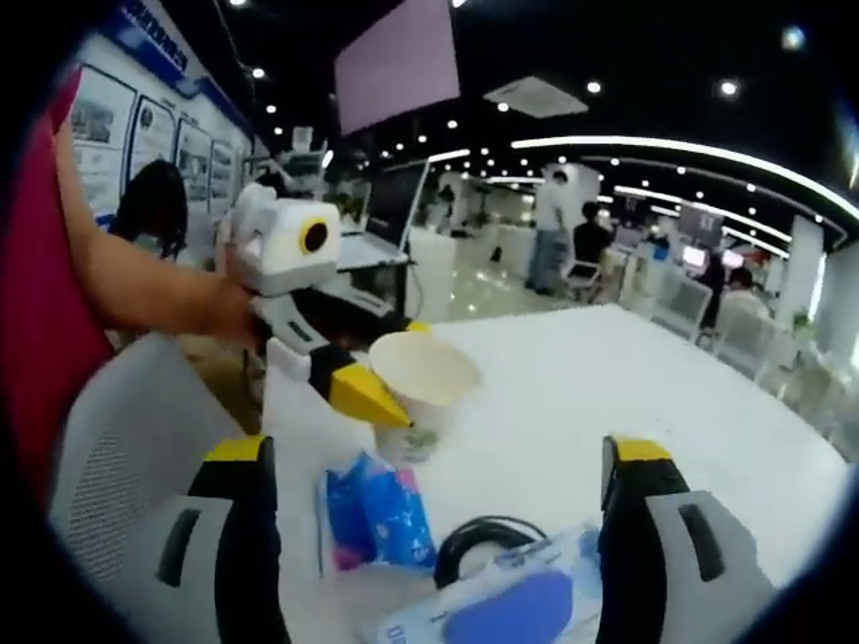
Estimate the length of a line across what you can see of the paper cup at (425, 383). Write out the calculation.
Physical size ≈ 8.3 cm
Edges: (422, 332), (431, 453)
Size in pixels = √((431 - 422)² + (453 - 332)²) = 121 px
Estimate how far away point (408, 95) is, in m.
0.520
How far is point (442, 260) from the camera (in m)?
2.100
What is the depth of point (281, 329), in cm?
15.7
